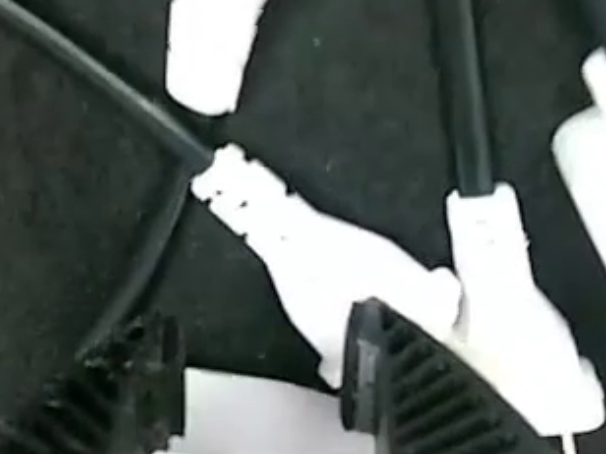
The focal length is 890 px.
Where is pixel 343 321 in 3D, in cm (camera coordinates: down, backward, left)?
(1.5, -14.0, -0.6)

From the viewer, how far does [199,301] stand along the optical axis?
0.140 meters

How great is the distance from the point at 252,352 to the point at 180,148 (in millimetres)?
39

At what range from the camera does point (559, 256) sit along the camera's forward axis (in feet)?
0.446

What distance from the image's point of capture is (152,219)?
13.2cm

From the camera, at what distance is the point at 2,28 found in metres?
0.117

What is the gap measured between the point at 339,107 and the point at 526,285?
39mm

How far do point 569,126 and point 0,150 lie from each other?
79 mm

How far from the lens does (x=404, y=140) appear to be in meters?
0.126

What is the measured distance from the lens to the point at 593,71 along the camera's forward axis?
119 mm

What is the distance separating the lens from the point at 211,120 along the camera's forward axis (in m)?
0.125

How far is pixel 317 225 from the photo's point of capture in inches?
5.21

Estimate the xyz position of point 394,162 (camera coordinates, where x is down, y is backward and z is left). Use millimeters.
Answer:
(-9, -128, -13)

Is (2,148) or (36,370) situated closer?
(2,148)

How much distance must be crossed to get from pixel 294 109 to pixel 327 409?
5.3cm

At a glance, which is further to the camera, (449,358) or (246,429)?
(246,429)

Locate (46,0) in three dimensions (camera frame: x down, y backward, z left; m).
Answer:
(-0.030, -0.115, 0.034)

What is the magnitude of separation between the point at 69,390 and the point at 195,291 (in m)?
0.032

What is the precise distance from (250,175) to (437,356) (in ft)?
0.120

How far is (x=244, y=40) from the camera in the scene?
0.370 feet
